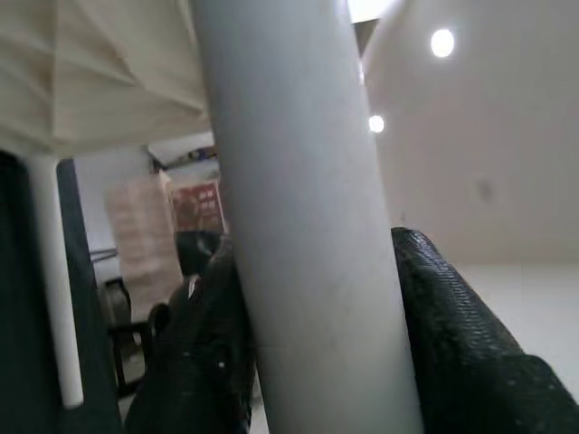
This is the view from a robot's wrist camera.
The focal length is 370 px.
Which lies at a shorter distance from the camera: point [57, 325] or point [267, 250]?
Point [267, 250]
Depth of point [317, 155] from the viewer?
About 5.9 centimetres
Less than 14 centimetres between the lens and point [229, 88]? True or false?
True
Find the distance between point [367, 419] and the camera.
About 6.1 centimetres
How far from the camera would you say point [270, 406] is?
About 6.7 centimetres
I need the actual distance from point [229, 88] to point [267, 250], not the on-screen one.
About 2.8 centimetres
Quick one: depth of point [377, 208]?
About 6.4 centimetres
